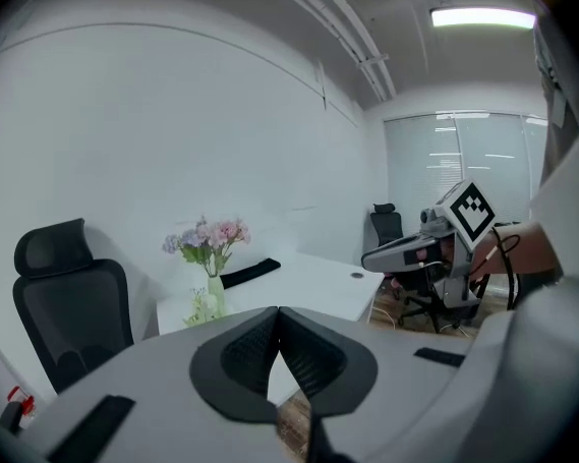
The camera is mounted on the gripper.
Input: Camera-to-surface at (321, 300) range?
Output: I'd estimate 52.9 cm.
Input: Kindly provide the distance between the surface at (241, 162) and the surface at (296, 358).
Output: Roughly 78.6 cm.
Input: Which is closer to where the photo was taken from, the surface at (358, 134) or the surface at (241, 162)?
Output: Should be the surface at (241, 162).
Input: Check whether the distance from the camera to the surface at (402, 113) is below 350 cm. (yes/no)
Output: yes
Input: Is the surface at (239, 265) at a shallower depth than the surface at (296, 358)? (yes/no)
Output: no
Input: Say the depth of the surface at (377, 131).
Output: Depth: 190.7 cm.
